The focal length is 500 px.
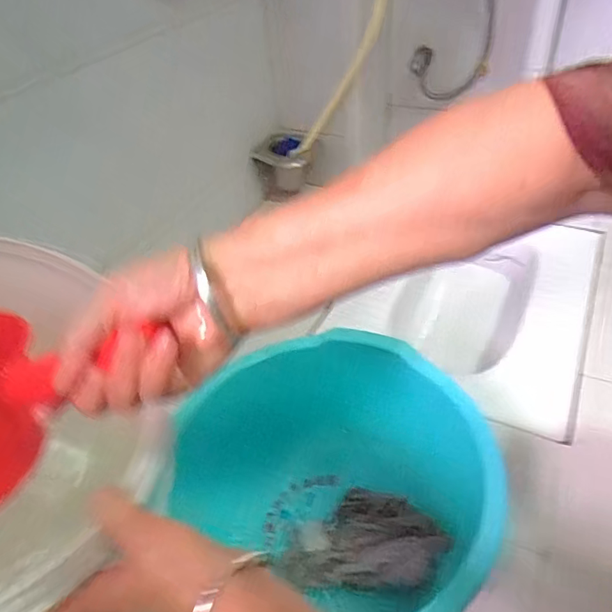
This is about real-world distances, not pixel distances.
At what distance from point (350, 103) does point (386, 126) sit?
115 millimetres

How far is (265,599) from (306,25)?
1.032 meters

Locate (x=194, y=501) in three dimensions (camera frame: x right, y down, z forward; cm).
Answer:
(-13.7, 24.0, 61.8)

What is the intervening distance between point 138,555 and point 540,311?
2.194 ft

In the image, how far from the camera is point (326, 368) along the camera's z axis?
2.041 ft

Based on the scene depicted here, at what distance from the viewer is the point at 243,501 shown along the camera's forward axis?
2.080ft

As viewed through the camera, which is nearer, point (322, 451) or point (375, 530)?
point (375, 530)

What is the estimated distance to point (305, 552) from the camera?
0.569 metres

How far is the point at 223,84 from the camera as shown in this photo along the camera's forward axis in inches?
41.98

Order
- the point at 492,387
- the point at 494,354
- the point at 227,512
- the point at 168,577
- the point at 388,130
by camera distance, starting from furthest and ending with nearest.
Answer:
1. the point at 388,130
2. the point at 494,354
3. the point at 492,387
4. the point at 227,512
5. the point at 168,577

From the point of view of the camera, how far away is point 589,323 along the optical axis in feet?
2.411

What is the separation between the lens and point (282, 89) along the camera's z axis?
116.4 cm

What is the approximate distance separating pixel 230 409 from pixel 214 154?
31.38 inches

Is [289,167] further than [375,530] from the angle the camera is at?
Yes

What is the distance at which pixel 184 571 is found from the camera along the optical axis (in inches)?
10.96

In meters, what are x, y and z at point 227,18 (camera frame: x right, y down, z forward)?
(-0.146, -0.537, 0.940)

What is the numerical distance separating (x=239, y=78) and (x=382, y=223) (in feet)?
3.022

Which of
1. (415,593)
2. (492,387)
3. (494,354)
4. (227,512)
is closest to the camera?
(415,593)

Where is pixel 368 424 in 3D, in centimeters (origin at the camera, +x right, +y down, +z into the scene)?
(7.9, 15.0, 63.7)

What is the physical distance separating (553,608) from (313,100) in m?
1.074

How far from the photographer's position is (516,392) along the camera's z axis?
76.4 cm

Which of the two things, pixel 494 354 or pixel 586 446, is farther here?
pixel 494 354

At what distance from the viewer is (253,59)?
1033 mm
